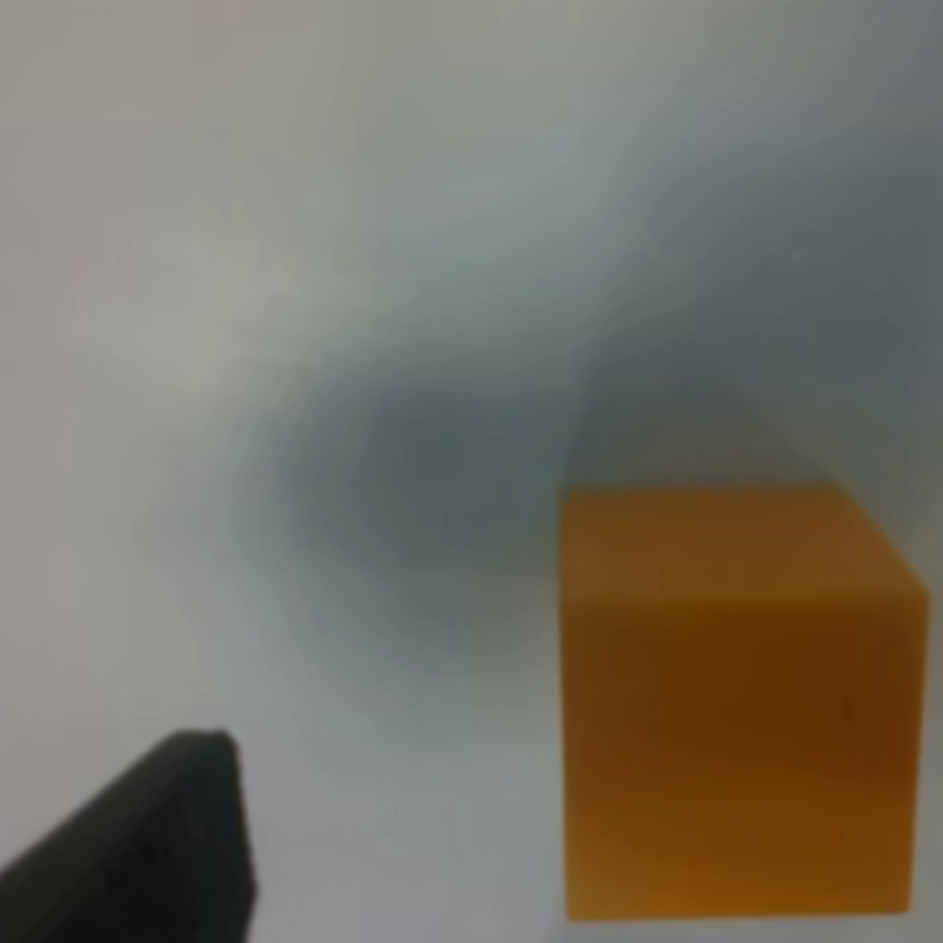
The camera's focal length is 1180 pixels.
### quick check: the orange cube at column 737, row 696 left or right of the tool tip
Easy: right.

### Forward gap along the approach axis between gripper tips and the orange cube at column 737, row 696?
Something like 1.1 centimeters.

